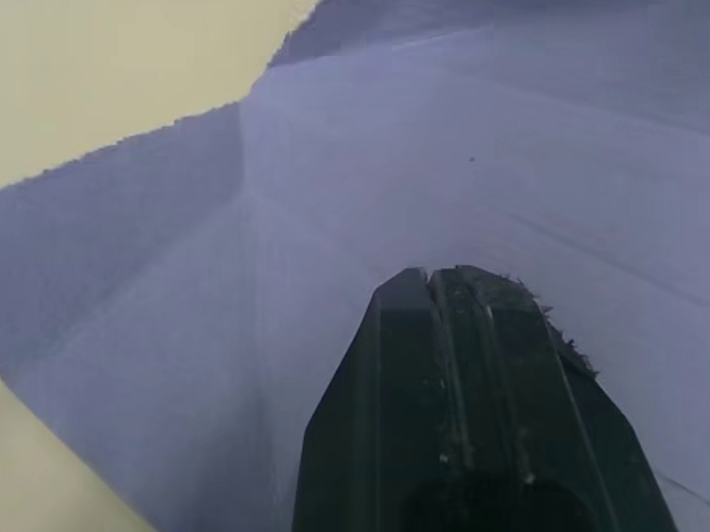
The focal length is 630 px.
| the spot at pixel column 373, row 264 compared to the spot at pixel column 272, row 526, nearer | spot at pixel column 272, row 526 |
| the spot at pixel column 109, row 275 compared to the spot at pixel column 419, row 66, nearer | spot at pixel column 109, row 275 |
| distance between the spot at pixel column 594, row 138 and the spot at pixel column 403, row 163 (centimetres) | 3.6 |
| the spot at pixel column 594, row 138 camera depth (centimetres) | 11.4 |
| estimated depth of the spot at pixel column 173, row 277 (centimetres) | 10.2 |
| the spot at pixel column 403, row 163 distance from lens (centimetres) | 11.7 |
